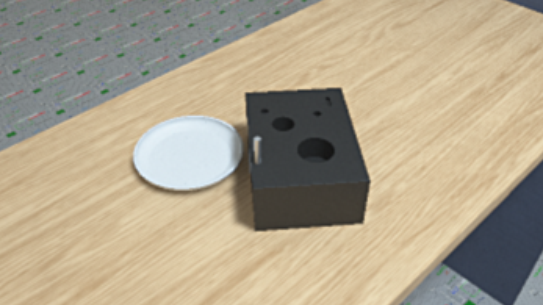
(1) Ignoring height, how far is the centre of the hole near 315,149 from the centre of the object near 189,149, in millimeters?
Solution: 179
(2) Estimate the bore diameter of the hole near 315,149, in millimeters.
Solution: 46
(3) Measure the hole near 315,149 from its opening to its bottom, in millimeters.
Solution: 32
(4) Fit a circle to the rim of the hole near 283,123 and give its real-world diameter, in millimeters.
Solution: 29
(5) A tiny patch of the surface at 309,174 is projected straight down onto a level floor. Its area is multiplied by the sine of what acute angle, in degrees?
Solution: 90
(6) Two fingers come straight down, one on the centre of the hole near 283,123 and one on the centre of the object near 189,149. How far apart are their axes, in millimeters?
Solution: 129
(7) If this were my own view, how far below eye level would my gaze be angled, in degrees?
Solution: 42
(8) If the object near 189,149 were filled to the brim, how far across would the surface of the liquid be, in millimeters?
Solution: 142
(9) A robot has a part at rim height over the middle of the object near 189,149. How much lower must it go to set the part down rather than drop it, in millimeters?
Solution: 13
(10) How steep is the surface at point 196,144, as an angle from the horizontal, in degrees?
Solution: 0
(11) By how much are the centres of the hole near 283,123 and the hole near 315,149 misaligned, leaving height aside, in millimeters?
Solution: 63
